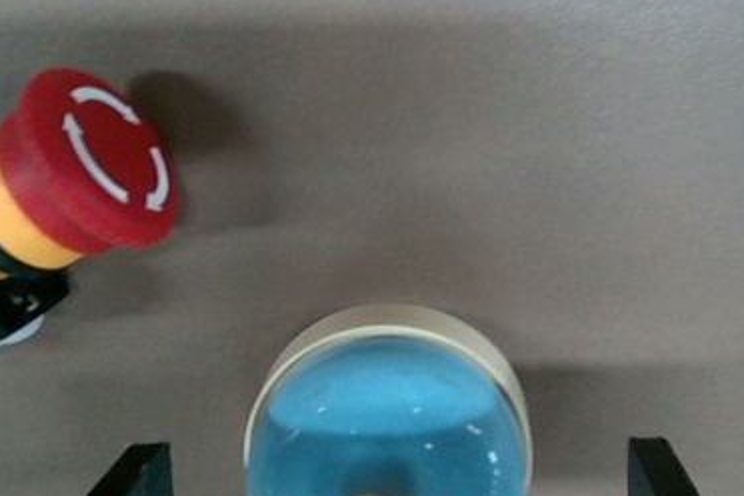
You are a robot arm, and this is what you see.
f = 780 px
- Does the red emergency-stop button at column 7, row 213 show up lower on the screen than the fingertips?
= no
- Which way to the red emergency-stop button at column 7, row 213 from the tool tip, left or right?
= left
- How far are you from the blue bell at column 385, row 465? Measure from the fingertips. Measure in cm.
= 2.0
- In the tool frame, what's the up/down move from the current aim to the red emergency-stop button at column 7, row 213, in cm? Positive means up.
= +5.5
